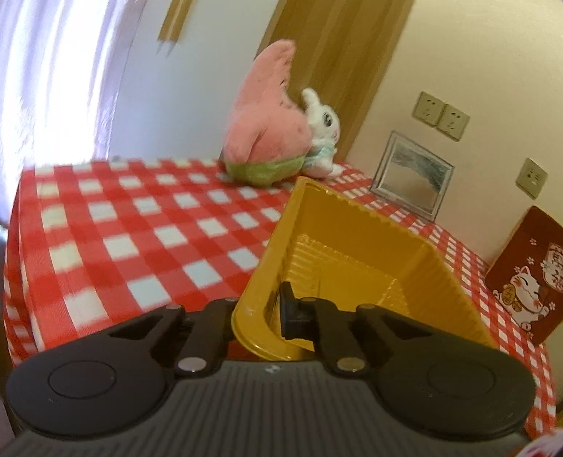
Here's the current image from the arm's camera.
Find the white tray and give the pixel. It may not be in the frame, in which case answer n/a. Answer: n/a
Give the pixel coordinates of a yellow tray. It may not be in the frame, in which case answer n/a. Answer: <370, 267>
